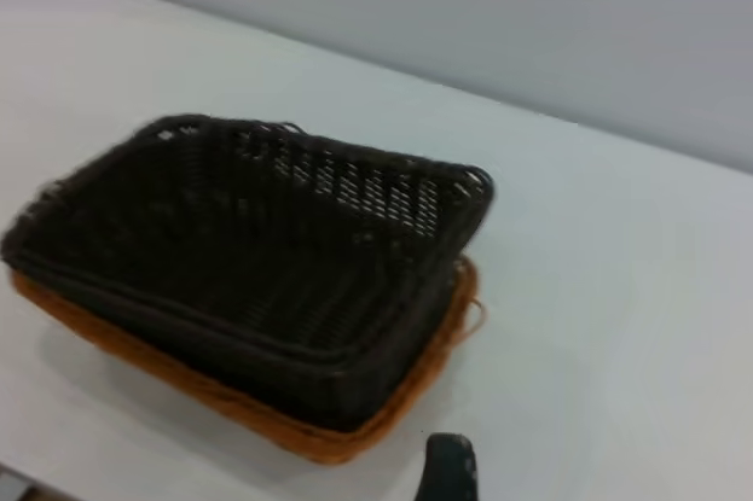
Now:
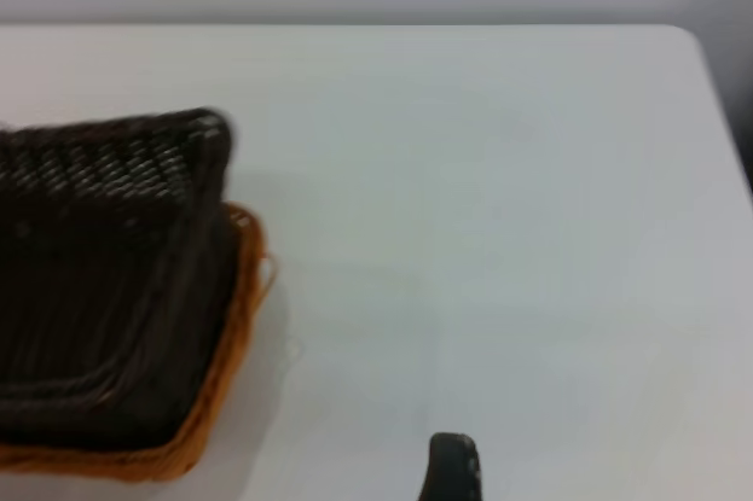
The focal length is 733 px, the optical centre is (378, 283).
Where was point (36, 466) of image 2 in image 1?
[236, 409]
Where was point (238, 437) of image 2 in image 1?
[390, 452]
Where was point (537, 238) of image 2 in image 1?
[719, 380]
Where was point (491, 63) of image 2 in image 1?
[720, 204]
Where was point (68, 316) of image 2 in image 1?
[283, 294]
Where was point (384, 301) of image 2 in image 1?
[555, 383]
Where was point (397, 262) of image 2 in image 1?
[577, 353]
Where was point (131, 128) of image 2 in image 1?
[408, 164]
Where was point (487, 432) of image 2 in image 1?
out of view
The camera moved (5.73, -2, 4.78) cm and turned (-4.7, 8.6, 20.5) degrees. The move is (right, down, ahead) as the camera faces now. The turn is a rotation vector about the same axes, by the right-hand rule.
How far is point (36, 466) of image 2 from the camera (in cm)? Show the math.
Match in image 1: (236, 409)
Lens distortion: small
Without the rotation = (236, 409) rotated by (4.7, -8.6, -20.5) degrees = (167, 415)
Shift in x = 167 - 36 = 131 px
Pixels from centre = 167 - 378 = -211 px
Depth = (focal length * move right - pixels from centre * move ahead) / shift = (733 * 5.73 - (-211) * 4.78) / 131 = (4200.09 - (-1008.58)) / 131 = 5208.67 / 131 = 39.8 cm
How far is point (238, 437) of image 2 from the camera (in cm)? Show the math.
Match in image 1: (390, 452)
Lens distortion: small
Without the rotation = (390, 452) rotated by (4.7, -8.6, -20.5) degrees = (330, 396)
Shift in x = 330 - 238 = 92 px
Pixels from centre = 330 - 378 = -48 px
Depth = (focal length * move right - pixels from centre * move ahead) / shift = (733 * 5.73 - (-48) * 4.78) / 92 = (4200.09 - (-229.44)) / 92 = 4429.53 / 92 = 48.1 cm
